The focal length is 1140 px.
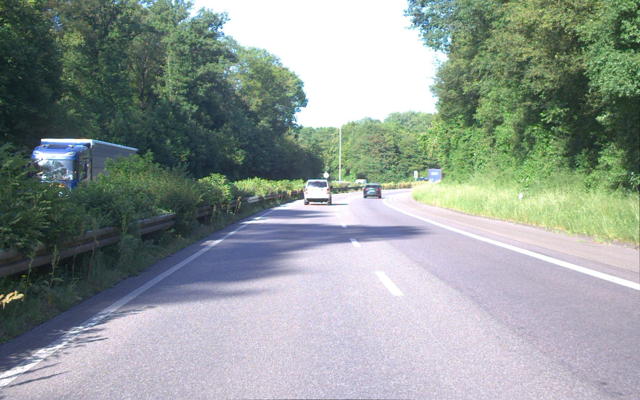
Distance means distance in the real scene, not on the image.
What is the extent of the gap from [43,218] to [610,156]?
37028 millimetres

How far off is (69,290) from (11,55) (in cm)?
6009

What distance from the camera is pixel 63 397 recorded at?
8.16 m

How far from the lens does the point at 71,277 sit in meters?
15.3

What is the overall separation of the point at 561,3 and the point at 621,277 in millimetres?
21228

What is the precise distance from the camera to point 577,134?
175ft

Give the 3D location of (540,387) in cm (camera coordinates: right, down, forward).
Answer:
(170, 145, 873)

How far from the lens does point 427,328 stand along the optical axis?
12.1 m

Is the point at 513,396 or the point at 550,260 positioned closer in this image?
the point at 513,396

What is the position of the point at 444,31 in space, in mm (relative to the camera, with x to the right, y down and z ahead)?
(8717, -11237, 78478)

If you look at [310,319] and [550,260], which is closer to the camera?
[310,319]

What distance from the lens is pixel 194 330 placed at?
1198cm

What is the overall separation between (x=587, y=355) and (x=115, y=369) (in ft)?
13.9

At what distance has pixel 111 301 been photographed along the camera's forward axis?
14.6 metres

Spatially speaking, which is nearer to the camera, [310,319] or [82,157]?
[310,319]

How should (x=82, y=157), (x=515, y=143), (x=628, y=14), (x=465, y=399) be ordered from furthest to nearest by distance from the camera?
(x=515, y=143), (x=82, y=157), (x=628, y=14), (x=465, y=399)

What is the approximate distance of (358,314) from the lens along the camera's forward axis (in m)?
13.2

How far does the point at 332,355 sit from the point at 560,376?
209 cm

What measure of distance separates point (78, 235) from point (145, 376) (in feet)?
20.6

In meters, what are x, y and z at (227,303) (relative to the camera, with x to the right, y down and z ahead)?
(-1.14, 1.35, 14.42)

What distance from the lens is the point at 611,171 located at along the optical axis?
46.1 meters

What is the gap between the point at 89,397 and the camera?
811 cm

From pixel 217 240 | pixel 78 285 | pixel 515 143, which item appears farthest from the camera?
pixel 515 143
